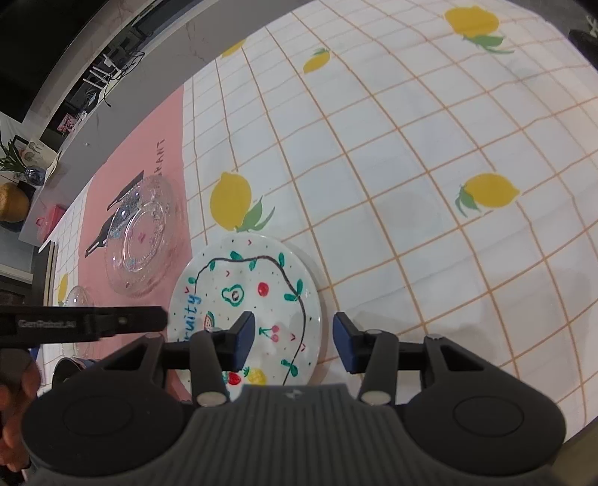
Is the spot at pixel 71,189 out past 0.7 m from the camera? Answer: Yes.
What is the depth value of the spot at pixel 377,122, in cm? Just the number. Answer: 21.1
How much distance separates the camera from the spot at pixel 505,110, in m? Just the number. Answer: 0.163
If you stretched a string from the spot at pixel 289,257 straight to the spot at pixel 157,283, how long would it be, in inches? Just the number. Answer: 6.4
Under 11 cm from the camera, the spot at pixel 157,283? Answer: No.
